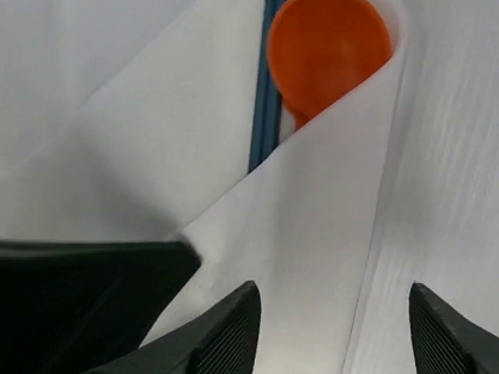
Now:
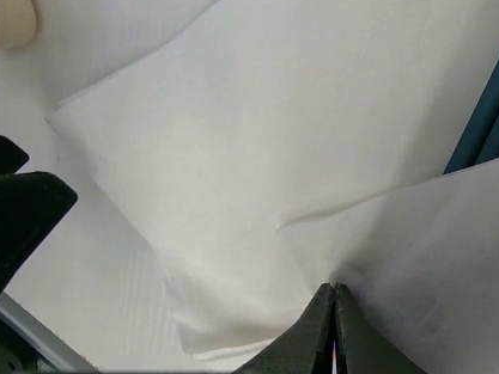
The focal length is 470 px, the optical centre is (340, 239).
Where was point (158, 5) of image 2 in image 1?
[28, 129]
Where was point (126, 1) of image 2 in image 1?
[3, 133]
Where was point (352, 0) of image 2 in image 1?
[153, 96]
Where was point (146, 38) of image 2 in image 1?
[24, 154]
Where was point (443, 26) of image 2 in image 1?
[207, 98]
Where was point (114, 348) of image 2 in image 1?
out of view
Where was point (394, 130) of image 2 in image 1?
[201, 165]
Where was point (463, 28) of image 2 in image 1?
[218, 96]
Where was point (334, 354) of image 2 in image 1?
on the gripper
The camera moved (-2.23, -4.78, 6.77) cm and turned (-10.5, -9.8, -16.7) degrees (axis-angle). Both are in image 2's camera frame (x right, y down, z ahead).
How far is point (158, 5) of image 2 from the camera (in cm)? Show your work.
Same point in image 1: (28, 129)
Lens distortion: small
With the camera's turn undone = (28, 129) rotated by (10.5, 9.8, 16.7) degrees = (169, -27)
Disparity in y = -27 - 5 = -32 px
Pixels from centre = -27 - 239 = -266 px
Depth = (focal length * move down - pixels from centre * move ahead) / disparity = (470 * (-4.78) - (-266) * 6.77) / (-32) = (-2246.6 - (-1800.82)) / (-32) = -445.78 / (-32) = 13.9 cm
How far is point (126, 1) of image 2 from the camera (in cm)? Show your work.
Same point in image 1: (3, 133)
Lens distortion: small
With the camera's turn undone = (3, 133) rotated by (10.5, 9.8, 16.7) degrees = (146, -28)
Disparity in y = -28 - 1 = -29 px
Pixels from centre = -28 - 239 = -267 px
Depth = (focal length * move down - pixels from centre * move ahead) / disparity = (470 * (-4.78) - (-267) * 6.77) / (-29) = (-2246.6 - (-1807.59)) / (-29) = -439.01 / (-29) = 15.1 cm
